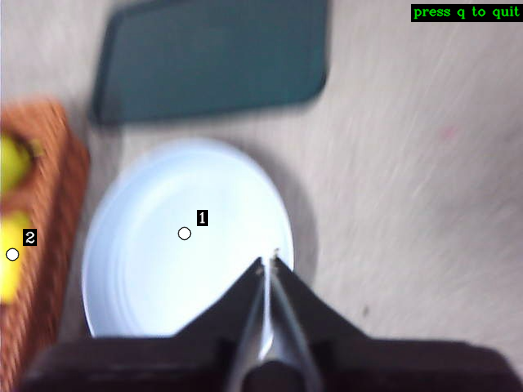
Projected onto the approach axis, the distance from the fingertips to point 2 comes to 199mm.
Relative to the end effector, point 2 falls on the left.
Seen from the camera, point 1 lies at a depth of 321mm.
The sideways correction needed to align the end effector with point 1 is 74mm left.
